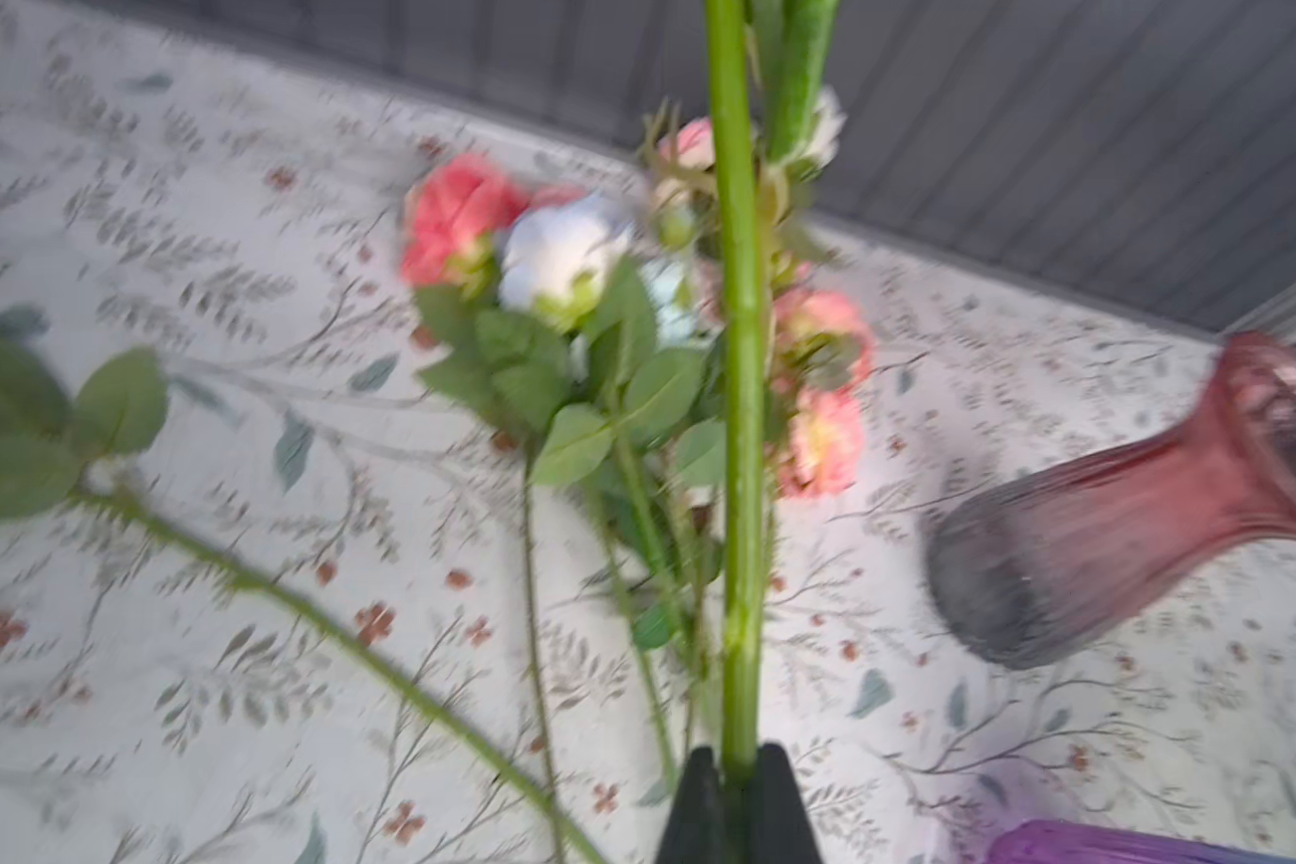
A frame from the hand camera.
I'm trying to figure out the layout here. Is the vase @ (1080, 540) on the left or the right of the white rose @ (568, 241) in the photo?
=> Right.
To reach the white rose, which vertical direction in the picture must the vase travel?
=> Up.
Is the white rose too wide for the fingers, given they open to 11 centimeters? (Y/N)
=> N.
